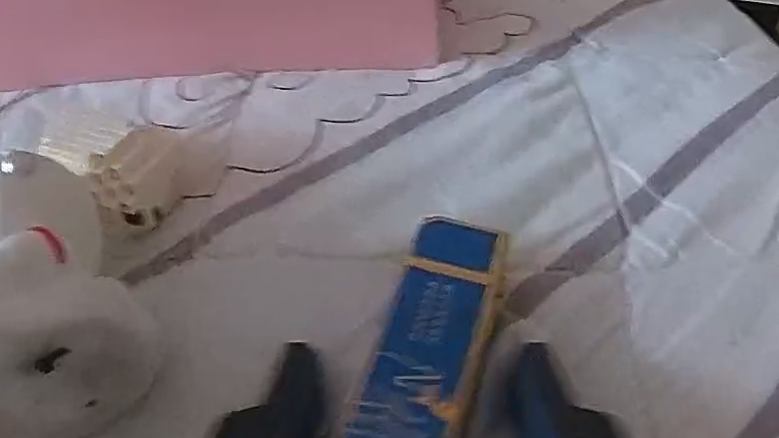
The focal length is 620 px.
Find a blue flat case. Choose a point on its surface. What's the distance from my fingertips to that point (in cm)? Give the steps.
Where the fingertips would meet: pixel (416, 378), depth: about 12.9 cm
Blue flat case: pixel (424, 324), depth: about 11.1 cm
Forward = object depth - fingertip depth = 11.1 - 12.9 = -1.8 cm
Right of the fingertips: about 0.1 cm
Down from the fingertips: about -1.5 cm
Total distance = sqrt(forward^2 + right^2 + down^2) = sqrt((-1.8)^2 + 0.1^2 + (-1.5)^2) = 2.3 cm
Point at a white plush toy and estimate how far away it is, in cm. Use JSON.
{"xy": [45, 324], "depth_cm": 9.5}
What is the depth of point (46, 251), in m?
0.098
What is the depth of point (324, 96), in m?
0.193
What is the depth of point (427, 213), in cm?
15.2
